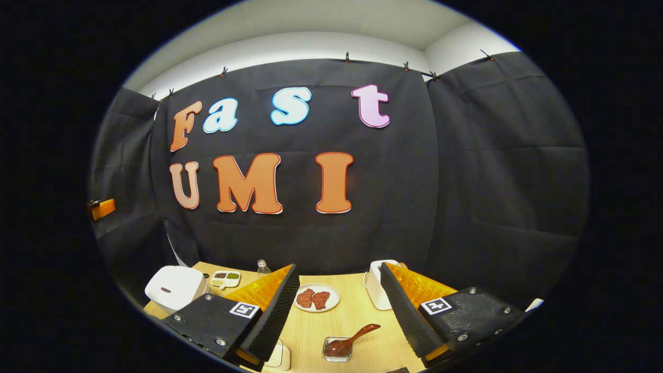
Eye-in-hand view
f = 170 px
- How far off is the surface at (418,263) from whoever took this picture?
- 0.799 m.
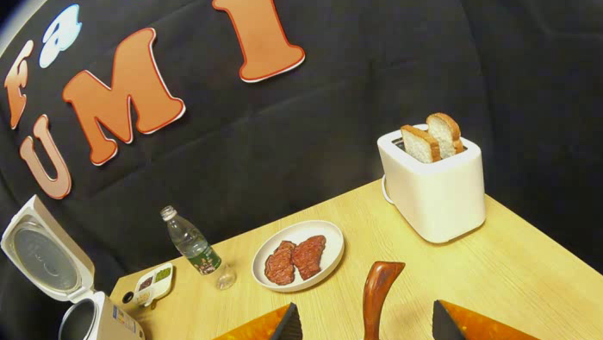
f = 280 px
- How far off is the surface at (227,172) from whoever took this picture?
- 0.705 m.
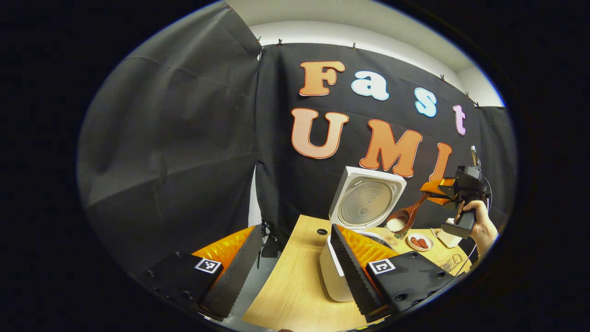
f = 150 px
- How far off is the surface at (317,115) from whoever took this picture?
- 0.788 m.
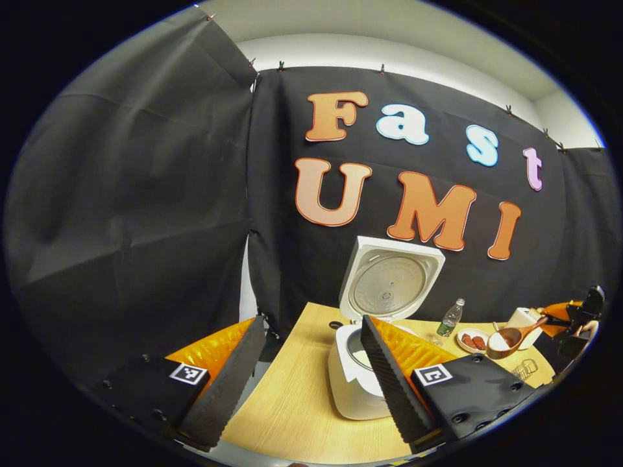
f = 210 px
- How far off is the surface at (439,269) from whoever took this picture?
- 0.438 m.
